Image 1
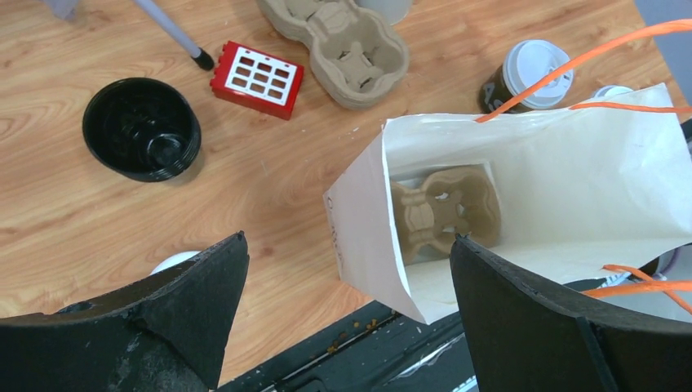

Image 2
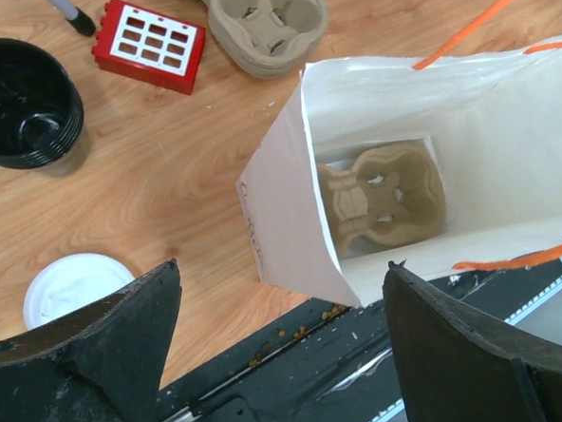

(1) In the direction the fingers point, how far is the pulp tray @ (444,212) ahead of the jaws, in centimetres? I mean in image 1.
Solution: 21.0 centimetres
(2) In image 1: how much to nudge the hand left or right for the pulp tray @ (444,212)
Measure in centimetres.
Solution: 12.8 centimetres right
